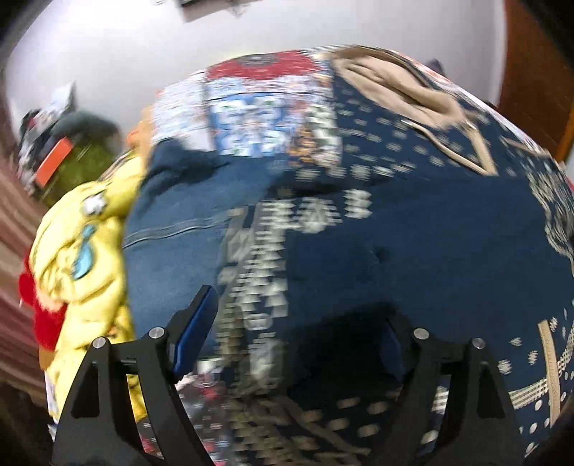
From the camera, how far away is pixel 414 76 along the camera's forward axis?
1.003ft

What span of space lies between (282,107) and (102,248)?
0.33 metres

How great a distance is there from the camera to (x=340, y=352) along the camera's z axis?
4.61 inches

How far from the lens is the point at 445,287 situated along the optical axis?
11.6 centimetres

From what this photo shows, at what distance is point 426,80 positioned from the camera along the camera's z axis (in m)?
0.32

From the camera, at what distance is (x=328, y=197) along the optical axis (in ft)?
0.60

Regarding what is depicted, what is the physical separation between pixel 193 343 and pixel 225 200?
0.683 ft

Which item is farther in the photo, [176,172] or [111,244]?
[176,172]

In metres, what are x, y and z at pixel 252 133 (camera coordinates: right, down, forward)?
(-0.054, -0.152, 0.318)

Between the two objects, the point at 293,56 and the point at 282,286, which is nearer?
the point at 282,286

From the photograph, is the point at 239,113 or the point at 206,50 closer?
the point at 239,113

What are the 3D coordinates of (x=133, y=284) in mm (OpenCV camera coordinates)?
(-161, 56, 185)

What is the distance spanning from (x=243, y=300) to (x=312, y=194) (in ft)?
0.34

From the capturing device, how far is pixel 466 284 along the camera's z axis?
4.39 inches

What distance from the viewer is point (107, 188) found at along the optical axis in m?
0.26

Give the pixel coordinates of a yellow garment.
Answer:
[83, 258]

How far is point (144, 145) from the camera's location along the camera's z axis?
280mm

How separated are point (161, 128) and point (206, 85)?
120 mm
